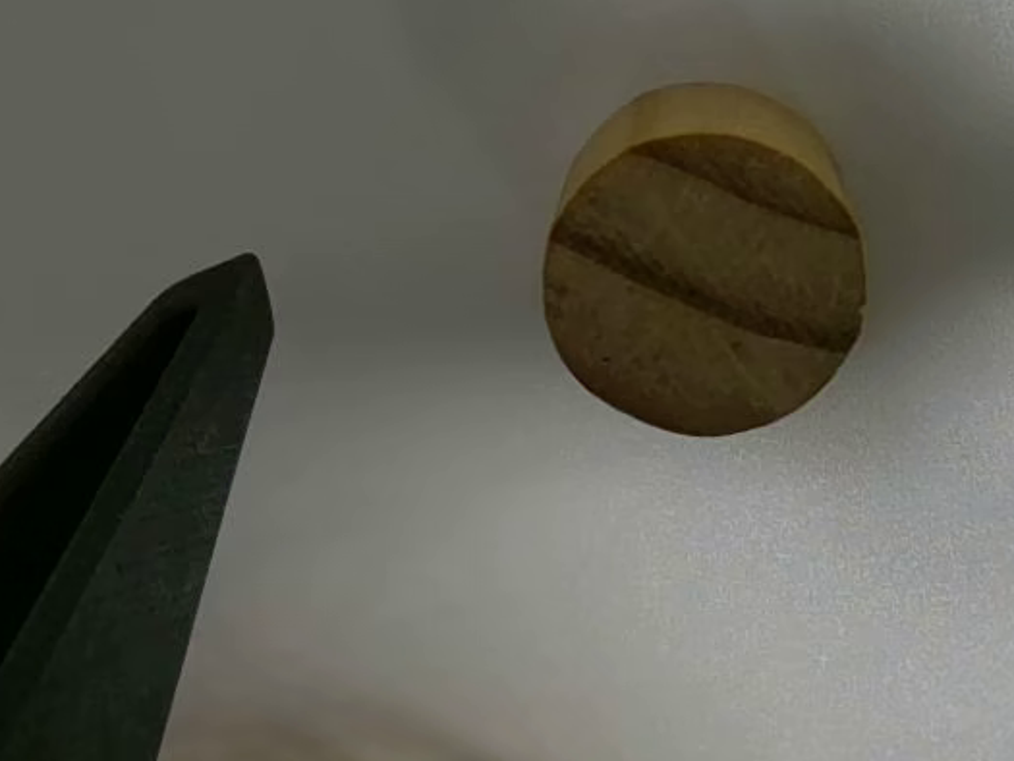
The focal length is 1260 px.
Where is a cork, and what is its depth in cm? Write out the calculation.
Pixel: (704, 248)
Opposite edges: (704, 84), (704, 435)
Apparent span = 435 − 84 = 351 px
Physical span ≈ 3.6 cm
Distance = focal length × physical span ÷ apparent span = 1260 × 3.6 ÷ 351 = 12.9 cm
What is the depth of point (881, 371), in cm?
15.0
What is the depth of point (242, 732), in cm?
17.7
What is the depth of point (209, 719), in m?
0.177
